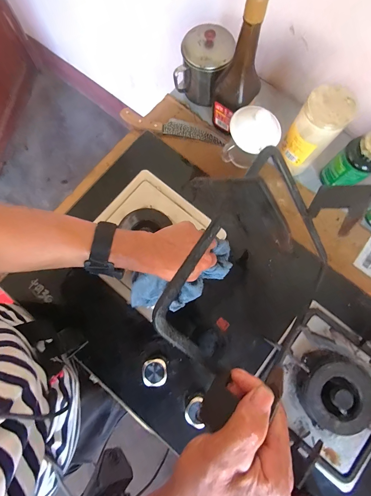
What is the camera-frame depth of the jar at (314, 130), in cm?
50.0
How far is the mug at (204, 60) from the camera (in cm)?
57.5
